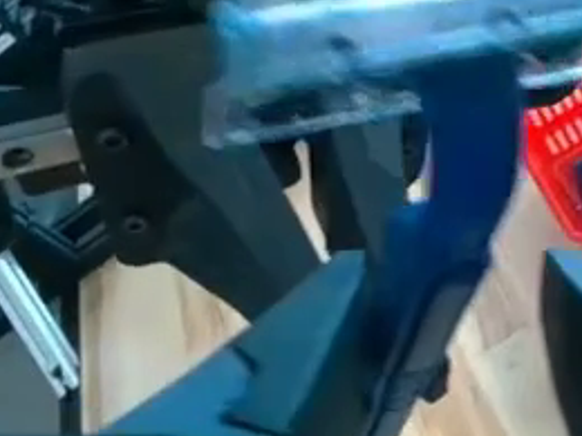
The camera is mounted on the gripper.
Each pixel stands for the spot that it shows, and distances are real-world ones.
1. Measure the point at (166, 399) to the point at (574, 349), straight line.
0.051 m.
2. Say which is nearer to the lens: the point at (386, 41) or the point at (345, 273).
The point at (386, 41).
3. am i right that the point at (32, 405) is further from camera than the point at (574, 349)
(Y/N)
Y.
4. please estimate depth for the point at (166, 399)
0.067 m.
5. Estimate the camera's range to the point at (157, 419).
0.064 m.
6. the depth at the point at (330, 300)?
0.087 m.
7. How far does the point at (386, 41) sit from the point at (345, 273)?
0.038 m.
